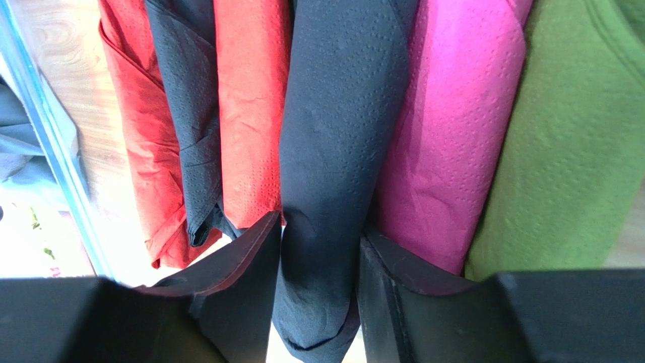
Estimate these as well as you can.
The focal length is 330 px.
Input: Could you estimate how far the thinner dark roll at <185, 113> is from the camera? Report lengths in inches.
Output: The thinner dark roll at <185, 113> has a depth from the camera of 5.8 inches.
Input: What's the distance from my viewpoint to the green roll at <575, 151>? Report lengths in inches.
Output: The green roll at <575, 151> has a depth from the camera of 2.9 inches.
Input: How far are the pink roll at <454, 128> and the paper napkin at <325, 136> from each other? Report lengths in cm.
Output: The distance of the pink roll at <454, 128> from the paper napkin at <325, 136> is about 3.7 centimetres.
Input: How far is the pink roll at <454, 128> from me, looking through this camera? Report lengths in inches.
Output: The range from the camera to the pink roll at <454, 128> is 3.6 inches.
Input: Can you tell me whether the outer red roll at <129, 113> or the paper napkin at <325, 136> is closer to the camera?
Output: Of the outer red roll at <129, 113> and the paper napkin at <325, 136>, the one in front from the camera's view is the paper napkin.
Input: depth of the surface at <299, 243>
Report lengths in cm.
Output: Looking through the camera, the surface at <299, 243> is about 12.0 centimetres away.
